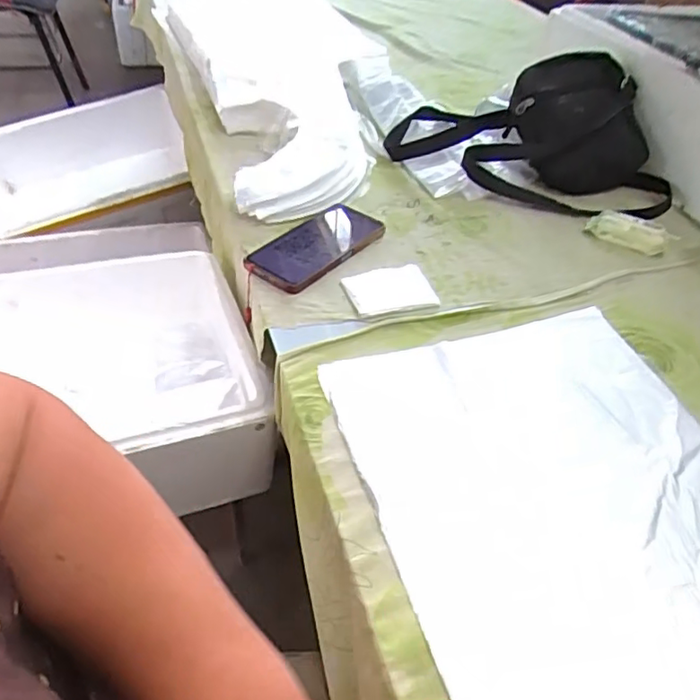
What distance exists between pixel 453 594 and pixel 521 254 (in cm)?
40.5

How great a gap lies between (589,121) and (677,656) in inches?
23.56

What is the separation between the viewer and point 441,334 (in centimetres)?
57.5

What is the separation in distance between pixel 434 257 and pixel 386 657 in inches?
17.30

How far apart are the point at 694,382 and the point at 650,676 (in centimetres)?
28.6

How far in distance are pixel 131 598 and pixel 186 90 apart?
97.5 centimetres

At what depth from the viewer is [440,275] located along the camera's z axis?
2.141ft

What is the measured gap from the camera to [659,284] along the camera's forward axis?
656 millimetres

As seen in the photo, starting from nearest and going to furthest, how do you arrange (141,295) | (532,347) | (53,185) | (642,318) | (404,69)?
(532,347) < (642,318) < (141,295) < (404,69) < (53,185)

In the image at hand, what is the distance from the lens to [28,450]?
31.0cm

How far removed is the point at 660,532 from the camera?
0.430 meters

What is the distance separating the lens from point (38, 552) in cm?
29.1

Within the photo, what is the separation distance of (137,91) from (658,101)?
1.346 metres

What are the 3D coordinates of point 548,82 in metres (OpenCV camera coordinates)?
(0.257, -0.346, 0.764)

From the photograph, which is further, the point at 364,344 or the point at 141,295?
the point at 141,295

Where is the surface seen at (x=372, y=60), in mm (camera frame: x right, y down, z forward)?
(39, -490, 1000)

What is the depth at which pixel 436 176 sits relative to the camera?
789mm

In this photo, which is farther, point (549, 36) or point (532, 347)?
point (549, 36)

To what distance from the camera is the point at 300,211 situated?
2.338 feet

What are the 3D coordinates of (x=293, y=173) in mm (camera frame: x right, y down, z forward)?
(-69, -216, 723)

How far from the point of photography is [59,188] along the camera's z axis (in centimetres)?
169.0

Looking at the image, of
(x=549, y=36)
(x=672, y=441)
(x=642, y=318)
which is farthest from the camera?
(x=549, y=36)

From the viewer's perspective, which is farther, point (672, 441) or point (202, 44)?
point (202, 44)
